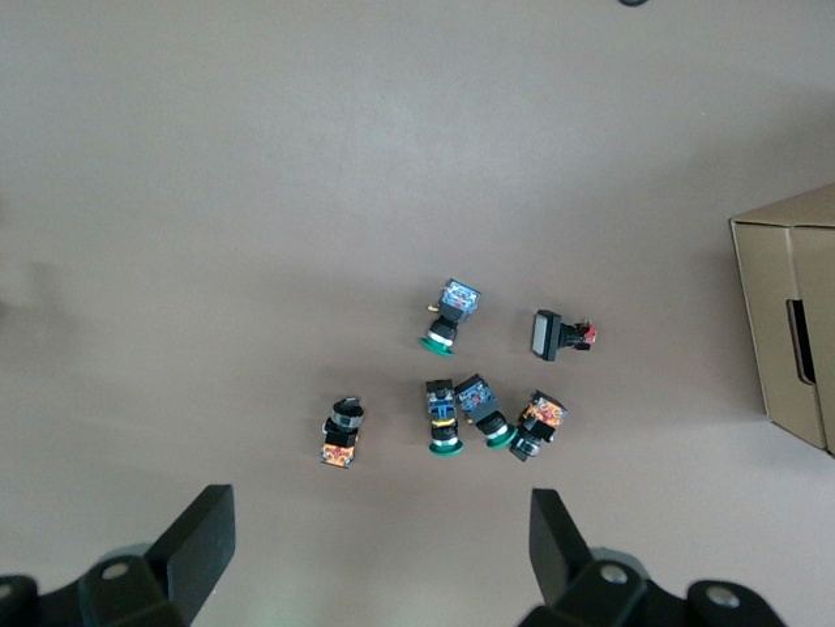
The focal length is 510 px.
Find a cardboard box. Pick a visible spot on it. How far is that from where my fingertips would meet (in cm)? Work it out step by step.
Where the fingertips would meet: at (387, 499), depth ≈ 16.4 cm
Cardboard box: at (784, 241), depth ≈ 46.8 cm
Forward = object depth - fingertip depth = 46.8 - 16.4 = 30.4 cm
Right of the fingertips ≈ 35.2 cm
Down from the fingertips ≈ -13.0 cm
Total distance = √(forward² + right² + down²) = √(30.4² + 35.2² + (-13.0)²) = 48.3 cm
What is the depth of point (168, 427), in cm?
58.1
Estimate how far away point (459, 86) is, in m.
0.511
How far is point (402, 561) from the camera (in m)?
0.625
